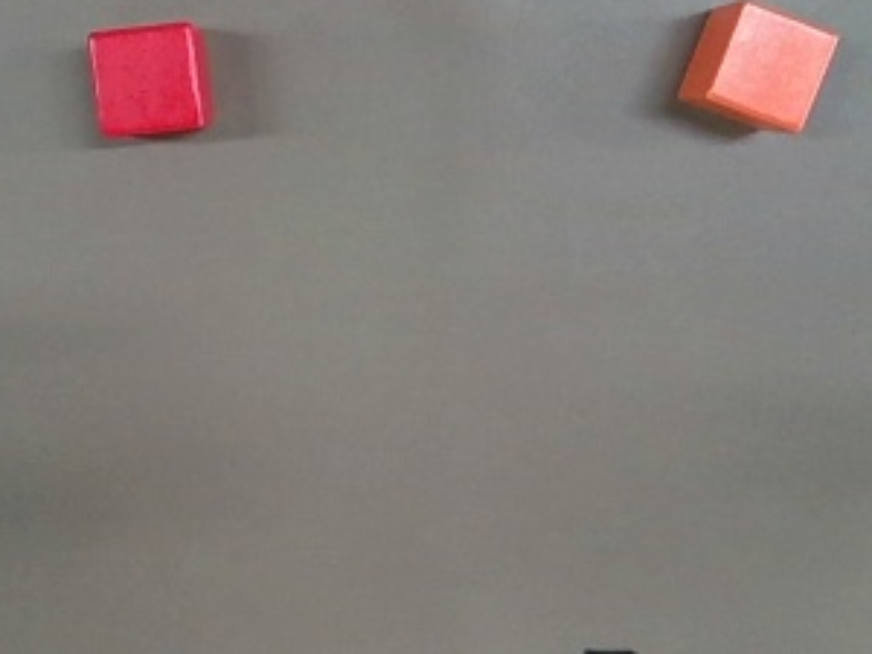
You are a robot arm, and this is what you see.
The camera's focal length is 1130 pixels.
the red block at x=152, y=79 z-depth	20.7 inches
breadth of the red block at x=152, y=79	2.1 inches
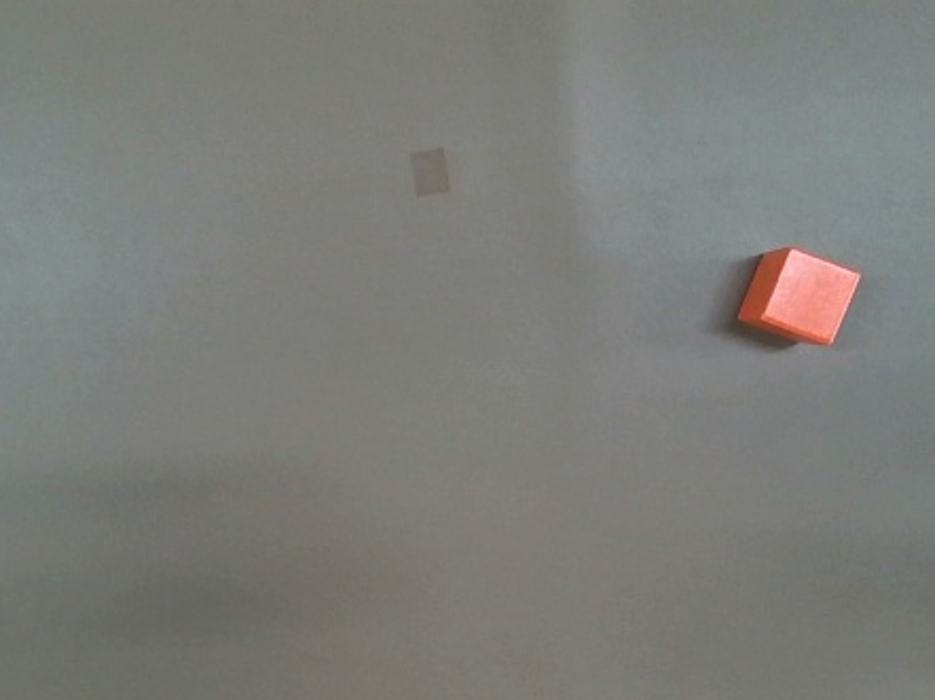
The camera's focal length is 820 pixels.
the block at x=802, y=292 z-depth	20.3 inches
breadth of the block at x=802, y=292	2.4 inches
